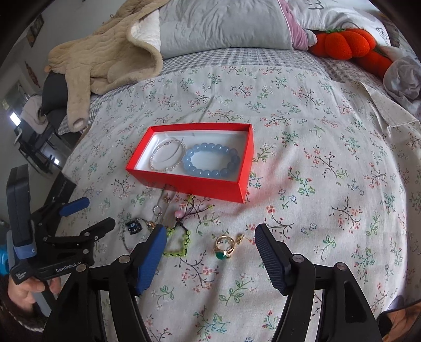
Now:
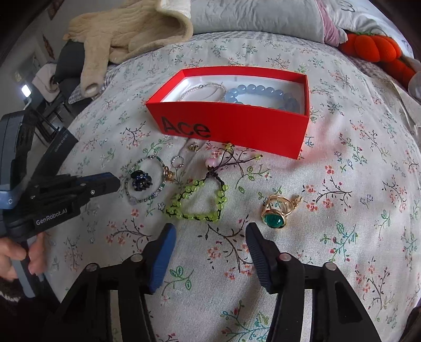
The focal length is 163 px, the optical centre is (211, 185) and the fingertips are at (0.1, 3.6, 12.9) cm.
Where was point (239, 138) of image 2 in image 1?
[197, 193]
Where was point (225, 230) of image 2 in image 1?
[191, 261]
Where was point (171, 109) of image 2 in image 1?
[145, 175]
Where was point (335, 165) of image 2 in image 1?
[276, 204]
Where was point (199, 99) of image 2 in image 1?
[165, 161]
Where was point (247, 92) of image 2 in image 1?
[201, 150]
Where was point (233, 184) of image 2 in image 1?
[194, 229]
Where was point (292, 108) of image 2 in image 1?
[233, 167]
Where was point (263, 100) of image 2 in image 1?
[213, 157]
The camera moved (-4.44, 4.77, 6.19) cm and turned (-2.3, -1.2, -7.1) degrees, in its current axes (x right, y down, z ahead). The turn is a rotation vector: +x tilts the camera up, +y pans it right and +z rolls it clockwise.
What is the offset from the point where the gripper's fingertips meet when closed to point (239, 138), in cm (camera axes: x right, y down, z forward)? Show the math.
Match in image 1: (197, 193)
Lens distortion: small
Without the rotation = (197, 193) rotated by (2.3, 1.2, 7.1) degrees = (200, 185)
Disparity in y = 185 - 138 = 47 px
Pixels from centre = 185 - 185 = 0 px
Depth = (focal length · move down - pixels from centre · move ahead) / disparity = (163 · 4.77 - 0 · 6.19) / 47 = (777.51 - 0) / 47 = 777.51 / 47 = 16.5 cm
Right of the camera ≈ 3.0 cm
Down from the camera ≈ -5.0 cm
Offset = (right, down, depth) - fingertips = (3.0, -5.0, 16.5) - (0.1, 3.6, 12.9) = (2.9, -8.6, 3.6) cm
Between the fingers? no
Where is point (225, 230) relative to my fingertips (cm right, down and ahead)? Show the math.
Match in image 1: (191, 261)
Lens distortion: too large to triangulate
Estimated depth ≈ 13.3 cm
Right of the camera = (x - centre x) · depth / focal length = (225 - 211) · 13.3 / 163 = 1.1 cm
Down from the camera = (y - centre y) · depth / focal length = (230 - 185) · 13.3 / 163 = 3.7 cm
Offset = (right, down, depth) - fingertips = (1.1, 3.7, 13.3) - (0.1, 3.6, 12.9) = (1.0, 0.1, 0.4) cm
Between the fingers? yes
